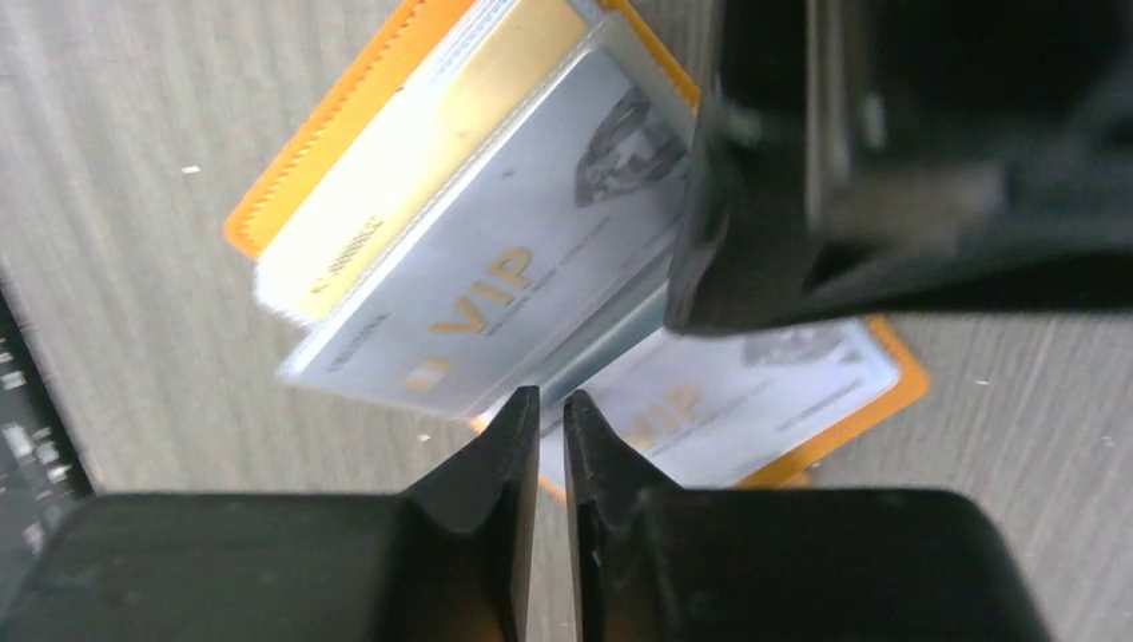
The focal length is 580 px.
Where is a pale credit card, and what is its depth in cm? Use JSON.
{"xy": [552, 221], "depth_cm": 11.5}
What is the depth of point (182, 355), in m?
0.161
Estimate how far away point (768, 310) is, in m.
0.099
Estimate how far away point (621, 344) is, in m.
0.139
